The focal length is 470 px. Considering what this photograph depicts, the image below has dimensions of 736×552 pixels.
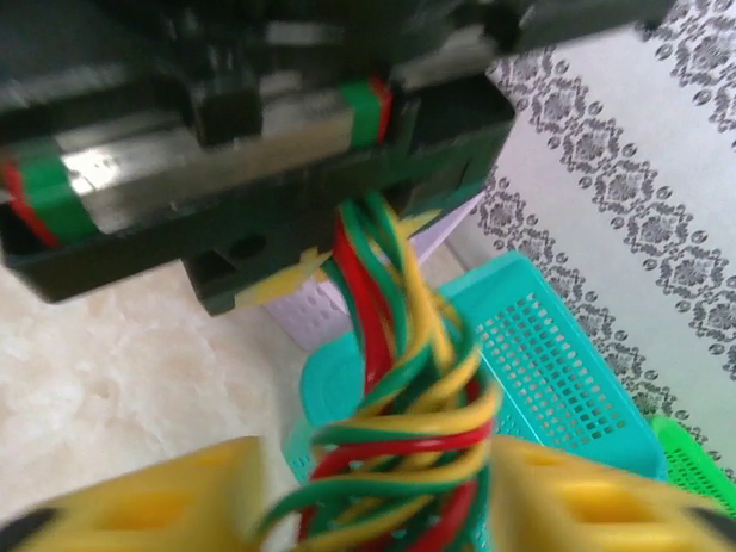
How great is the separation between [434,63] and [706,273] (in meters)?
0.574

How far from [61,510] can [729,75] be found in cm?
59.2

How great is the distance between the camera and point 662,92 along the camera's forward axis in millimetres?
480

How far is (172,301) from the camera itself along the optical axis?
345 millimetres

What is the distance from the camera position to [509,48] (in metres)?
0.061

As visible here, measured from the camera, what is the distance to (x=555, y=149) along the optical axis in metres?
0.553

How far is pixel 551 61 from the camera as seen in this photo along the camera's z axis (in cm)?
52.8

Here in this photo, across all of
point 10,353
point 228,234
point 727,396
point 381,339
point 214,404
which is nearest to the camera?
point 228,234

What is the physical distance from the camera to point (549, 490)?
0.068m

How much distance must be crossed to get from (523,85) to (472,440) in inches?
22.45

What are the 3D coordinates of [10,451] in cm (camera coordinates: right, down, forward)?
(-18.8, 9.2, 24.4)

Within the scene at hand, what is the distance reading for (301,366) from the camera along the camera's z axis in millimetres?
383

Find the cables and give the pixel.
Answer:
(401, 383)

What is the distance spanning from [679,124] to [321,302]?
419mm

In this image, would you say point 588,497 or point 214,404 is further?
point 214,404

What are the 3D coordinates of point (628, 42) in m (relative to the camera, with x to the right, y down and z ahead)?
(0.271, -0.244, 0.484)

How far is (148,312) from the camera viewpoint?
0.330 m
